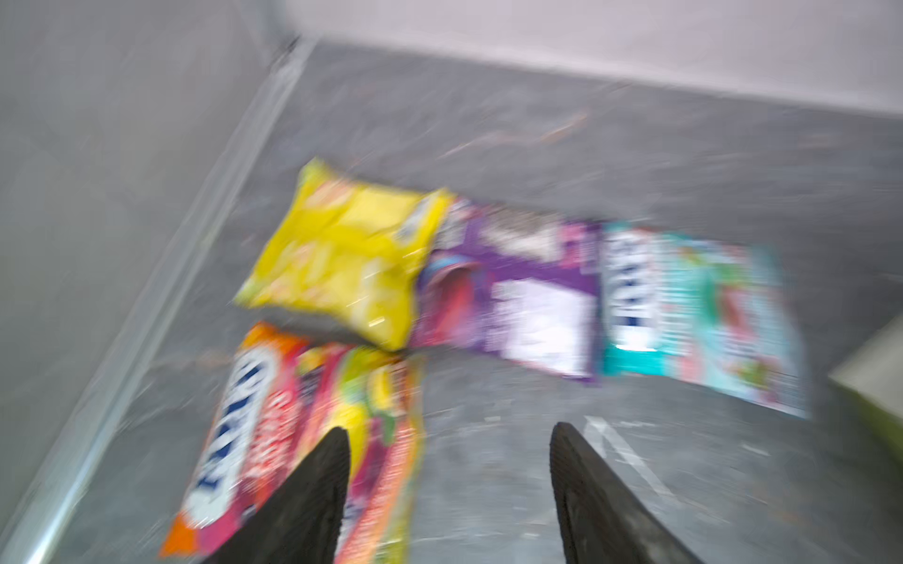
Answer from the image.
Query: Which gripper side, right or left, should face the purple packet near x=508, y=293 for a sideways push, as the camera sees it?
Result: Right
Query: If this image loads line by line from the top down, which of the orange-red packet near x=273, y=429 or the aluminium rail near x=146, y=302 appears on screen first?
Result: The aluminium rail
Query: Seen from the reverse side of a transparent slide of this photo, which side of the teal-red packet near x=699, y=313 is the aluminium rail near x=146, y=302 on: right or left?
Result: Right
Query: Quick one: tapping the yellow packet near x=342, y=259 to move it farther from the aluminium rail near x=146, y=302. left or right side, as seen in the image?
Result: Left
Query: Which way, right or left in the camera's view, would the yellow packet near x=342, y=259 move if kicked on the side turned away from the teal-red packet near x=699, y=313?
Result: Right
